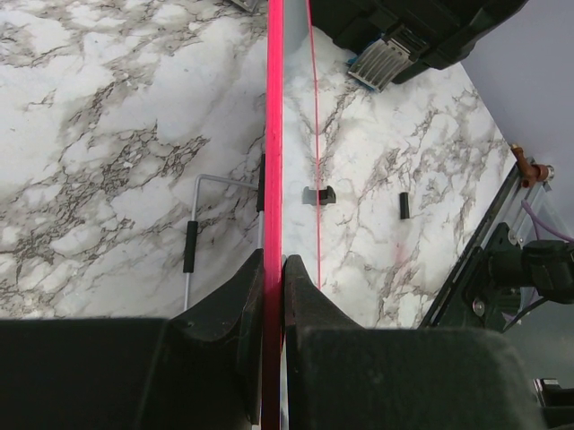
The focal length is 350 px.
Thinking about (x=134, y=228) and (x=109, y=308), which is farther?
(x=134, y=228)

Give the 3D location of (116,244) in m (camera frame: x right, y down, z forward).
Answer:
(-0.161, 0.023, 0.324)

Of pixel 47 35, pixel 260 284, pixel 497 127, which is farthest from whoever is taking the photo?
pixel 497 127

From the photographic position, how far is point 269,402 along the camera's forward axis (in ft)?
0.340

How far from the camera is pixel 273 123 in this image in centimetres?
12.8

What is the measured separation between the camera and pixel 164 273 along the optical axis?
0.341m

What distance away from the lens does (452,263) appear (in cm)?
56.9

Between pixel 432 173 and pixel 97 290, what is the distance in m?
0.511

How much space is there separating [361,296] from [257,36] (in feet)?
1.191

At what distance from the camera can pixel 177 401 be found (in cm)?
4.6

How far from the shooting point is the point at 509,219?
684 millimetres

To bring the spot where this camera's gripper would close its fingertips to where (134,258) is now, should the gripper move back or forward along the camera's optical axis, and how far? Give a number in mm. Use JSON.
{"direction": "forward", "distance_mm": 181}

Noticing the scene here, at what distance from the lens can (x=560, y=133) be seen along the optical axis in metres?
0.690

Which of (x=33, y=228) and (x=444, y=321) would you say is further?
(x=444, y=321)

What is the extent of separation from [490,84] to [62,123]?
75.5 centimetres

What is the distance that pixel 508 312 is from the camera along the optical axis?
61.6 cm

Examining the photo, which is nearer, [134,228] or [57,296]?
[57,296]

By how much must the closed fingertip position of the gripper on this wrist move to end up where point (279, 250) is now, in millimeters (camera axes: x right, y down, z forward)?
(3, -8, -30)

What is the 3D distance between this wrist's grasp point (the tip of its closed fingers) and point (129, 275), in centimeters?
22.9

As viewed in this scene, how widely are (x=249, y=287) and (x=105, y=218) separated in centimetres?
27.2

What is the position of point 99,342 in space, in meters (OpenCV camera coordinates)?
(-0.018, 0.012, 0.034)

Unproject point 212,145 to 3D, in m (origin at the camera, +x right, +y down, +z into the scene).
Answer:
(-0.086, -0.082, 0.390)

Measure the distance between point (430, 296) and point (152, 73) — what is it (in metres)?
0.478

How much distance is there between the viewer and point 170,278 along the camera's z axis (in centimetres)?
34.4

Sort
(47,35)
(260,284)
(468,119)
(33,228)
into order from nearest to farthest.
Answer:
(260,284) → (33,228) → (47,35) → (468,119)

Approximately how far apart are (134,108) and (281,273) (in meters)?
0.307

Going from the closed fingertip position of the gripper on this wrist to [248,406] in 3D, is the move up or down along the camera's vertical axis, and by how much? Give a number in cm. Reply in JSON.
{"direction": "down", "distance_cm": 3.1}
